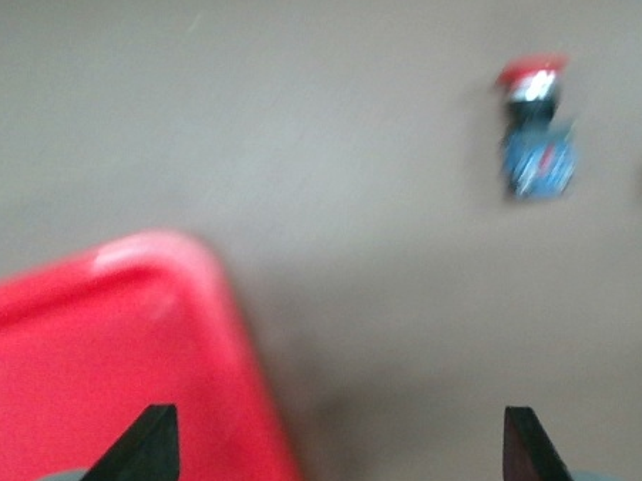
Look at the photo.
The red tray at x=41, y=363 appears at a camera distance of 293mm.
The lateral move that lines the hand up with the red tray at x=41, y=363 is 169mm left.
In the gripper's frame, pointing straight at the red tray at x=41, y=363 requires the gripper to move down.
